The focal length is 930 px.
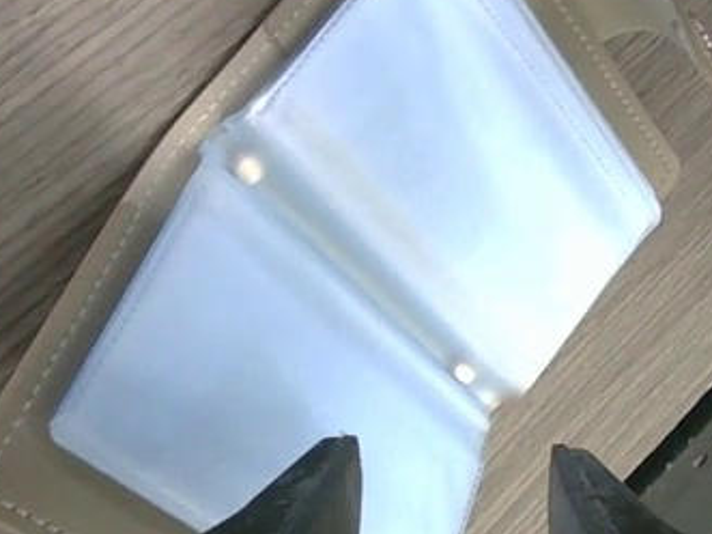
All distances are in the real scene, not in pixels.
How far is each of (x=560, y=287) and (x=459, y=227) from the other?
0.03 meters

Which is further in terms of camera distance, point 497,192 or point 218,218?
point 497,192

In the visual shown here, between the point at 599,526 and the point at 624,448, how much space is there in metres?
0.17

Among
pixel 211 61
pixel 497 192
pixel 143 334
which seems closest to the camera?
pixel 143 334

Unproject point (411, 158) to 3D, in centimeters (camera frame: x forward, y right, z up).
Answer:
(19.4, 1.2, 2.2)

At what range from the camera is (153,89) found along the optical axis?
180mm

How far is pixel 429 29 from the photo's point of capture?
191mm

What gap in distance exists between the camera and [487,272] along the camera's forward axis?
0.684 ft

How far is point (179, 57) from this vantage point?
0.18m

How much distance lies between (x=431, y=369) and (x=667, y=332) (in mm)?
90

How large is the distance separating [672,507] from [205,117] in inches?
7.39

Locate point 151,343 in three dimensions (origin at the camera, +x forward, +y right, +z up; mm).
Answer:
(163, -34, -13)

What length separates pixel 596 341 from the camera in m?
0.25

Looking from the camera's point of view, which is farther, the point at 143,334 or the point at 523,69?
the point at 523,69

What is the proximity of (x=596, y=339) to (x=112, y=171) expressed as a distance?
0.13m

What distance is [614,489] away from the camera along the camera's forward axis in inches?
4.51

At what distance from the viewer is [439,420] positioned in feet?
0.67

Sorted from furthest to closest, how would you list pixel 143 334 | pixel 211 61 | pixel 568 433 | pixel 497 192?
pixel 568 433 → pixel 497 192 → pixel 211 61 → pixel 143 334

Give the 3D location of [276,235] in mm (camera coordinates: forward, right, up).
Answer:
(182, -15, 6)

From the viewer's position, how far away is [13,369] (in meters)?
0.18

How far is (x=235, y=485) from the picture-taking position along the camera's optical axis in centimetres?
17.6

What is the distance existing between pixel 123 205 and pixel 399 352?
0.06 metres

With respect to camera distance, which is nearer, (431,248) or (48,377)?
(48,377)
